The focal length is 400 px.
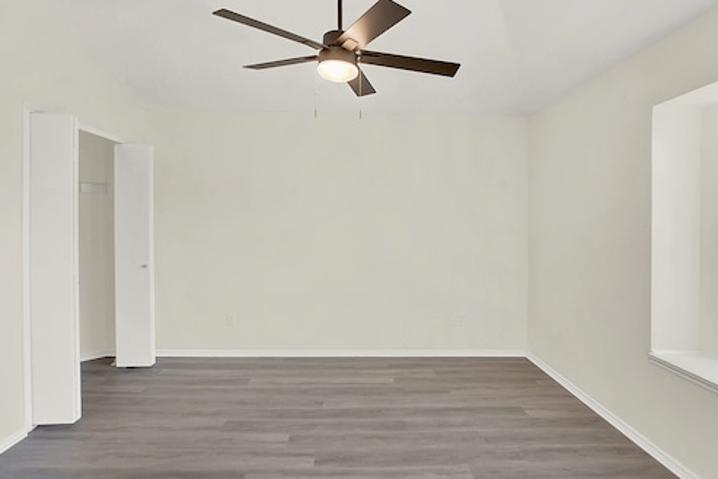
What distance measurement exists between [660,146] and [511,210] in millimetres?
1881

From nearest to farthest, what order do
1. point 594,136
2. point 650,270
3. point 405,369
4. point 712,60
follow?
1. point 712,60
2. point 650,270
3. point 594,136
4. point 405,369

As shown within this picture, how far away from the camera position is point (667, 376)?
233 cm

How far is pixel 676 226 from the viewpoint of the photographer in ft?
7.96

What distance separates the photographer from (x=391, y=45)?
9.85 feet

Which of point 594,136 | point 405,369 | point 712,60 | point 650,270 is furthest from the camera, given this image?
point 405,369

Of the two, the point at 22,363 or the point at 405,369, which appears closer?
the point at 22,363

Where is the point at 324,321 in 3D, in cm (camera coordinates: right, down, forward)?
(-37, 87, 434)

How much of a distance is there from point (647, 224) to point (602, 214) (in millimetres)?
477

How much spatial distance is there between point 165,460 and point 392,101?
3440mm

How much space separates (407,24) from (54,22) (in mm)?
2625

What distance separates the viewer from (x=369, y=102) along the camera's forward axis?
4.01 meters

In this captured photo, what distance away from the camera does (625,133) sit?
8.74 ft

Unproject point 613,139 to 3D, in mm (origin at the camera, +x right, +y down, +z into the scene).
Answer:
(1826, -721, 2785)

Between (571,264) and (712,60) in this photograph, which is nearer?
(712,60)

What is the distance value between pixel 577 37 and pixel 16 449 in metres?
4.49

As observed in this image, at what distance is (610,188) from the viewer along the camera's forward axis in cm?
284

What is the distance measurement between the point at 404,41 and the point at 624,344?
8.79ft

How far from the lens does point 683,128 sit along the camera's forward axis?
2382 mm

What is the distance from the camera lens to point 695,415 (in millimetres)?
2133

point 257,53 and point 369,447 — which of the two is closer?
point 369,447

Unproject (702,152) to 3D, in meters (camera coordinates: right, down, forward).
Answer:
(2.11, -0.54, 2.37)

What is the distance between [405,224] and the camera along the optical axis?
4294mm
